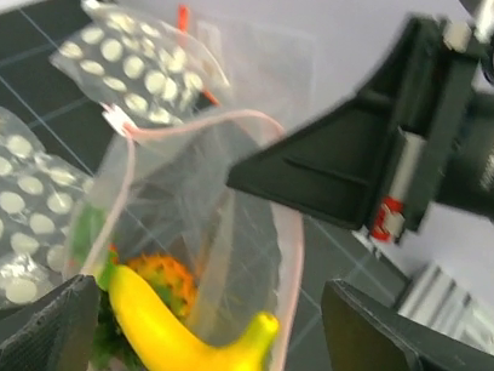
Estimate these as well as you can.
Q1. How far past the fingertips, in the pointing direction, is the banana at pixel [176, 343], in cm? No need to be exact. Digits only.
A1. 7

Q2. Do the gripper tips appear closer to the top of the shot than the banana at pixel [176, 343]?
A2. yes

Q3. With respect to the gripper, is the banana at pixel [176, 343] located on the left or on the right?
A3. left

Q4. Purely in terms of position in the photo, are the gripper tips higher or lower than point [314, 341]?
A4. higher

